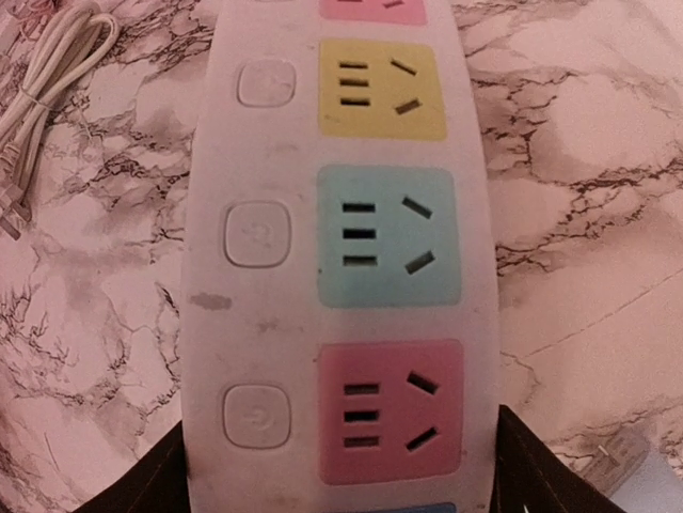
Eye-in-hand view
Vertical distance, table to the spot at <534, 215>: 0.0cm
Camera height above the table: 13.7cm
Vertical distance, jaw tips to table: 4.2cm
